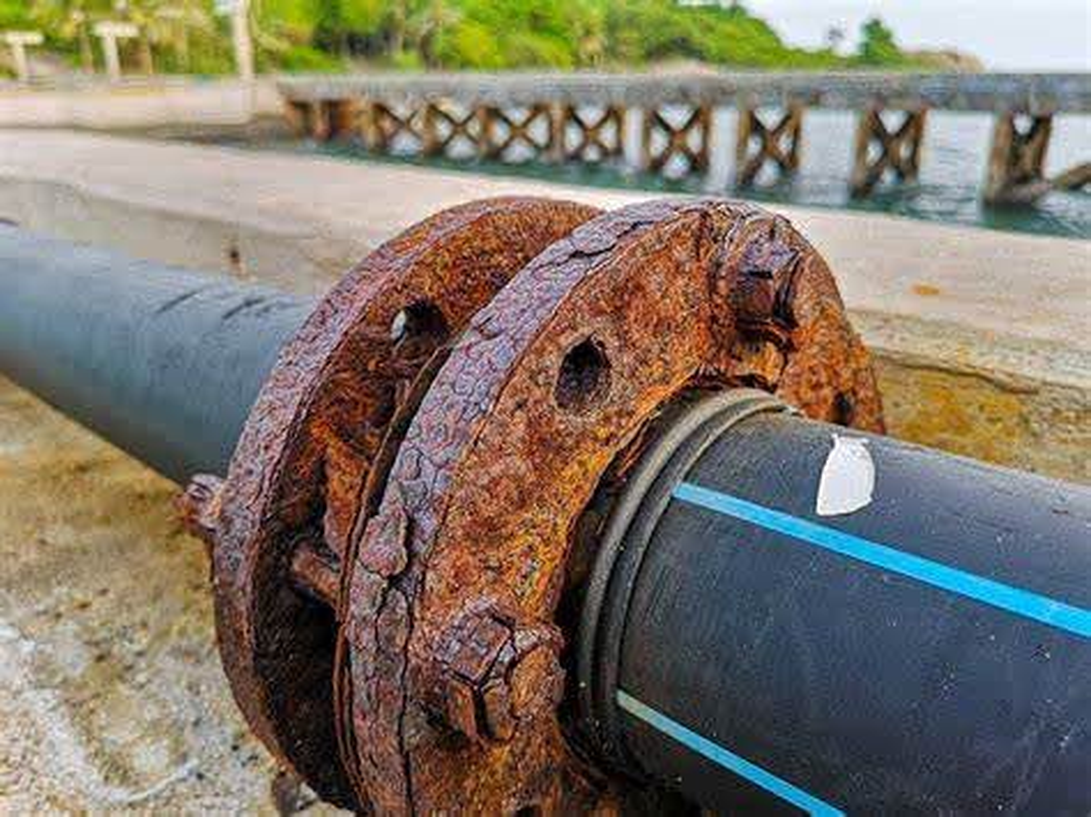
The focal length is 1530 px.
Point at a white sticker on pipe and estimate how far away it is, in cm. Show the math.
Location: (845, 477)
Edges: (836, 514), (857, 438)
Apparent size = √((857 − 836)² + (514 − 438)²) = 79 px
Actual size ≈ 2.2 cm
Distance from the camera = focal length × actual size ÷ apparent size = 1530 × 2.2 ÷ 79 = 42.6 cm
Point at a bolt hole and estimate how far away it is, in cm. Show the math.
Location: (583, 378)
Edges: (571, 410), (594, 341)
Apparent size = √((594 − 571)² + (410 − 341)²) = 73 px
Actual size ≈ 2.1 cm
Distance from the camera = focal length × actual size ÷ apparent size = 1530 × 2.1 ÷ 73 = 44.0 cm
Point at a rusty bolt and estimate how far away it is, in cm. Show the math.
Location: (763, 284)
Edges: (753, 327), (774, 231)
Apparent size = √((774 − 753)² + (327 − 231)²) = 98 px
Actual size ≈ 3.0 cm
Distance from the camera = focal length × actual size ÷ apparent size = 1530 × 3.0 ÷ 98 = 46.8 cm
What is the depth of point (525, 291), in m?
0.43
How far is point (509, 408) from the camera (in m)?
0.41
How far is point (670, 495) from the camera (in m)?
0.45
